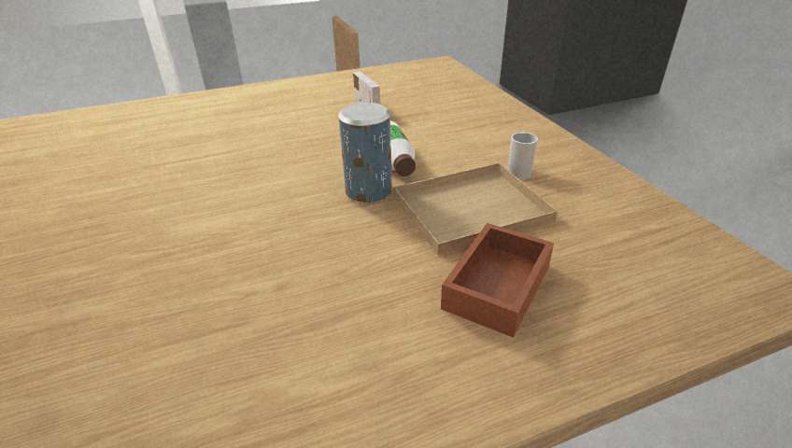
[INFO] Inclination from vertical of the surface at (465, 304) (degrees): 0
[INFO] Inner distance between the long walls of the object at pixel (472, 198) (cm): 13.5
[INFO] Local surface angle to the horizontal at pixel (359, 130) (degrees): 89
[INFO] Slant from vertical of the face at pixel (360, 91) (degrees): 0
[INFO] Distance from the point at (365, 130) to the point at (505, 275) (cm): 24.2
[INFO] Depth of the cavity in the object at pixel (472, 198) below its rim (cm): 1.5
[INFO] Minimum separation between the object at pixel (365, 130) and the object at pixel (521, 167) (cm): 17.6
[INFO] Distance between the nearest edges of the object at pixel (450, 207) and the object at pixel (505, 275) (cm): 0.6
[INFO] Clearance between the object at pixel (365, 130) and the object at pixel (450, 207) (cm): 0.5
